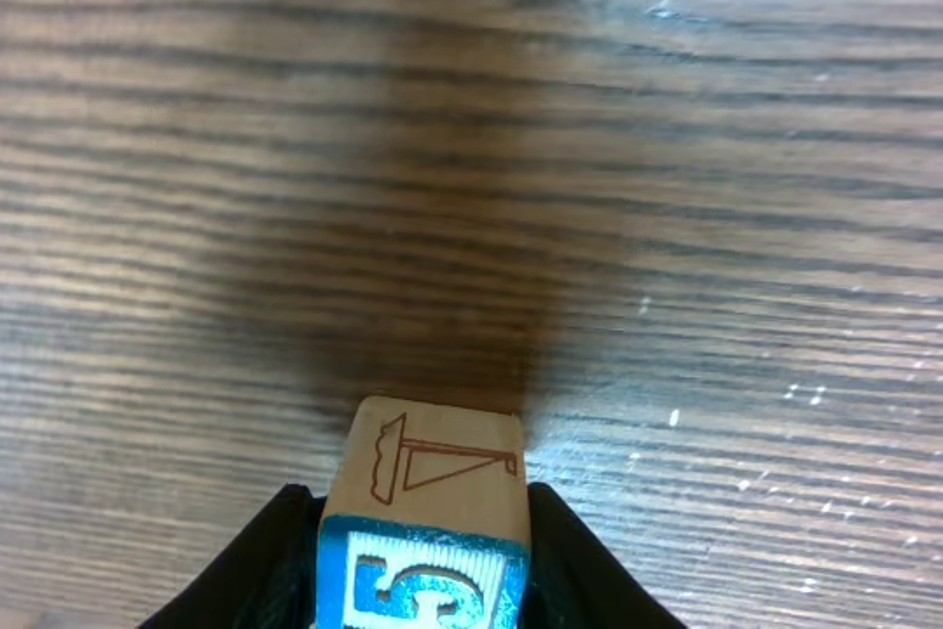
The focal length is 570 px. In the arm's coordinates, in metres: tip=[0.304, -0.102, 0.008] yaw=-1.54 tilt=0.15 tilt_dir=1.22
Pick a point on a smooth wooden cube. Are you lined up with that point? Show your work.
Smooth wooden cube: at (425, 535)
Going straight down, the gripper lands at: (396, 516)
Error right in the picture ≈ 0.005 m
Error up in the picture ≈ 0.010 m (measured parallel to the ground, though from here the point appears below the landing spot)
Picture right, in the arm's axes = (cos(yaw), sin(yaw)) = (cos(-1.54), sin(-1.54)) = (0.031, -1.000)
Picture up, in the arm's axes = (-sin(yaw), cos(yaw)) = (1.000, 0.031)
Move = error right * picture right + error up * picture up = 0.005 * (0.031, -1.000) + 0.010 * (1.000, 0.031) = (0.010, -0.005) m
Target = tip + move = (0.304, -0.102) + (0.010, -0.005) = (0.314, -0.107) m
Length of the move = sqrt(0.010^2 + (-0.005)^2) = 0.011 m
Lined up (within 0.02 m)? 0.011 < 0.02, so yes
